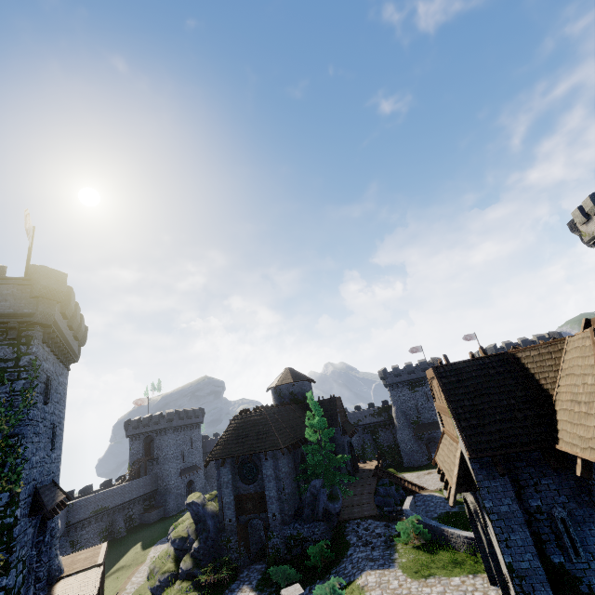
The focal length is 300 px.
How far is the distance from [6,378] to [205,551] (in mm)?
18470

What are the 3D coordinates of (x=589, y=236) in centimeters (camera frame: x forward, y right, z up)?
(3372, 3314, 690)

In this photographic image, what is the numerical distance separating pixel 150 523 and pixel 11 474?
46851 mm

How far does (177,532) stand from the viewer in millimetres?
24766

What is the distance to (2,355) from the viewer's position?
49.9 ft

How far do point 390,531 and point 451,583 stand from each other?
6714 millimetres

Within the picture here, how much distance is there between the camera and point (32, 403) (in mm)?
15266

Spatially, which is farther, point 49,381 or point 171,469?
point 171,469

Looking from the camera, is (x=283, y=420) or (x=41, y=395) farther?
(x=283, y=420)

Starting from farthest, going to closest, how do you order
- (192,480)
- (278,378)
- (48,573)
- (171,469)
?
(192,480) > (171,469) > (278,378) > (48,573)

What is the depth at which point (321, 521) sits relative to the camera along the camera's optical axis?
21828mm

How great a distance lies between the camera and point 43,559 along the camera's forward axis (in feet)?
56.8

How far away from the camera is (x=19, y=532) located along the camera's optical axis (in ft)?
45.0

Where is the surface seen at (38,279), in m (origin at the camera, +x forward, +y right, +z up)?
(16.47, -14.33, 1.00)

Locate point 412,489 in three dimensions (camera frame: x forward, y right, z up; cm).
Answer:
(3186, 1230, -2056)

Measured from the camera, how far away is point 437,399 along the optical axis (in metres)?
15.0

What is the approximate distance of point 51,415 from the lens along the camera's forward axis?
62.0ft

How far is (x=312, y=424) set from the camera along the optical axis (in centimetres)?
2656

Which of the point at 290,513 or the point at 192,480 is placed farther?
the point at 192,480

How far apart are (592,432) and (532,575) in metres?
5.09

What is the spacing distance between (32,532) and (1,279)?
13341 mm

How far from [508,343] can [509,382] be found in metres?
50.8

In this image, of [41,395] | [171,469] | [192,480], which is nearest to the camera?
[41,395]
